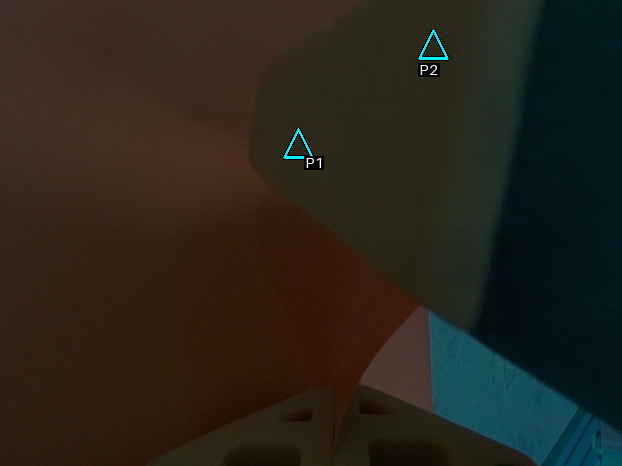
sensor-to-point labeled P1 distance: 5 cm
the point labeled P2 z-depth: 4 cm
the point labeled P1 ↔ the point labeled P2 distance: 2 cm
